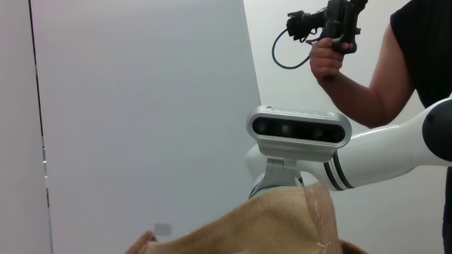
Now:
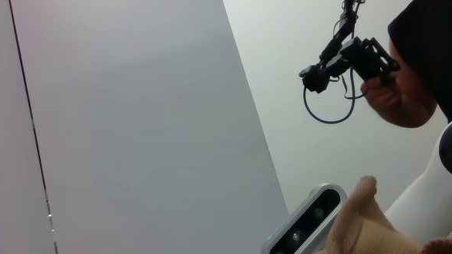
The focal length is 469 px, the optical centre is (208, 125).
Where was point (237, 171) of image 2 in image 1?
[231, 135]
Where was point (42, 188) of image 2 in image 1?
[40, 132]
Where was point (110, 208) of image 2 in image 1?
[104, 158]
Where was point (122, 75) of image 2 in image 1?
[127, 29]
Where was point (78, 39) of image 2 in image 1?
out of view
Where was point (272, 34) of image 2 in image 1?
[285, 7]
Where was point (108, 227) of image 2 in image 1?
[100, 176]
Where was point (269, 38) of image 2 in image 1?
[281, 12]
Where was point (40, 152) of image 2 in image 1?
[41, 97]
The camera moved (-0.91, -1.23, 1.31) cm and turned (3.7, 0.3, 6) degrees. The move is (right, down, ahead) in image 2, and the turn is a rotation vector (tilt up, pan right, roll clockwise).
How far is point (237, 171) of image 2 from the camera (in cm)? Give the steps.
Same point in image 1: (231, 135)
Lens distortion: small
With the camera's turn undone = (231, 135) rotated by (-3.7, -0.3, -6) degrees = (231, 163)
Shift in y = 163 − 171 = -8 px, too small to triangulate
Depth ≈ 78.7 cm
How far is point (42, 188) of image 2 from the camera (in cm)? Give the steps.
Same point in image 1: (40, 132)
Lens distortion: small
With the camera's turn undone = (40, 132) rotated by (-3.7, -0.3, -6) degrees = (40, 180)
Shift in y = 180 − 188 = -8 px, too small to triangulate
Depth ≈ 83.8 cm
